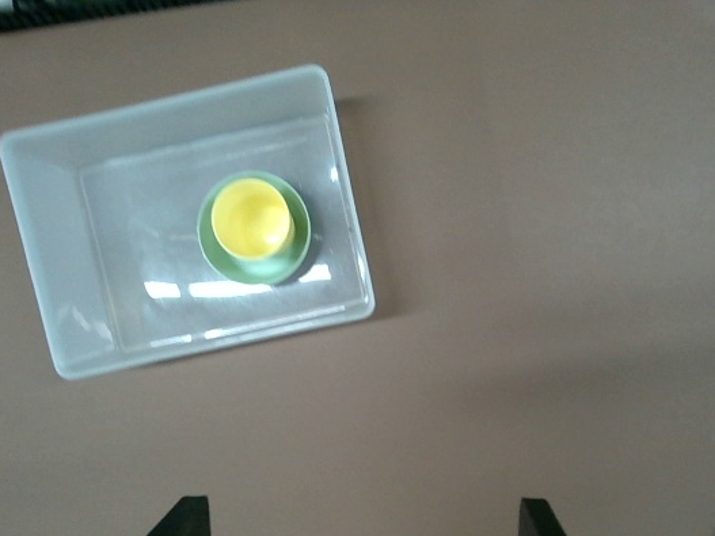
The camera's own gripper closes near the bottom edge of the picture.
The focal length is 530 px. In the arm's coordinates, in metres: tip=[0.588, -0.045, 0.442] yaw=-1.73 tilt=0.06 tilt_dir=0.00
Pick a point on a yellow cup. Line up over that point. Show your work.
Yellow cup: pixel (253, 224)
Going straight down, the gripper lands at: (393, 374)
Error right in the image ≈ -0.140 m
Error up in the image ≈ 0.163 m
Image right, in the arm's axes = (cos(yaw), sin(yaw)) = (cos(-1.73), sin(-1.73)) = (-0.159, -0.987)
Image up, in the arm's axes = (-sin(yaw), cos(yaw)) = (0.987, -0.159)
Move = error right * image right + error up * image up = -0.140 * (-0.159, -0.987) + 0.163 * (0.987, -0.159) = (0.183, 0.112) m
New position = tip + move = (0.588, -0.045) + (0.183, 0.112) = (0.771, 0.067) m
Distance to move = sqrt(0.183^2 + 0.112^2) = 0.215 m
Lined up before moving (within 0.02 m)? 0.215 >= 0.02, so no
